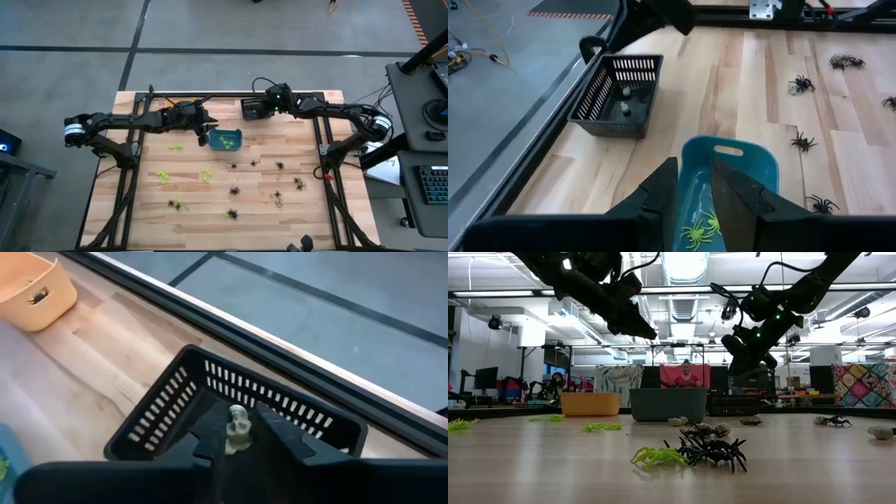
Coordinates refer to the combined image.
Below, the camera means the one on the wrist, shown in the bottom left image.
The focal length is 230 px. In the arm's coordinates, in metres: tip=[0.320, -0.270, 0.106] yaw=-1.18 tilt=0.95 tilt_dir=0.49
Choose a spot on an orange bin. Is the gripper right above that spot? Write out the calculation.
Orange bin: at (31, 294)
Spot straight below the gripper: (251, 464)
Offset right in the image ≈ -0.250 m
Offset up in the image ≈ 0.188 m
Image right, in the arm's axes = (cos(yaw), sin(yaw)) = (cos(-1.18), sin(-1.18)) = (0.381, -0.925)
Image up, in the arm's axes = (-sin(yaw), cos(yaw)) = (0.925, 0.381)
Move = offset right * image right + offset up * image up = -0.250 * (0.381, -0.925) + 0.188 * (0.925, 0.381) = (0.079, 0.303) m
Target = tip + move = (0.320, -0.270) + (0.079, 0.303) = (0.399, 0.033) m
Length of the move = sqrt(0.079^2 + 0.303^2) = 0.313 m
Lined up (within 0.02 m)? 0.313 >= 0.02, so no
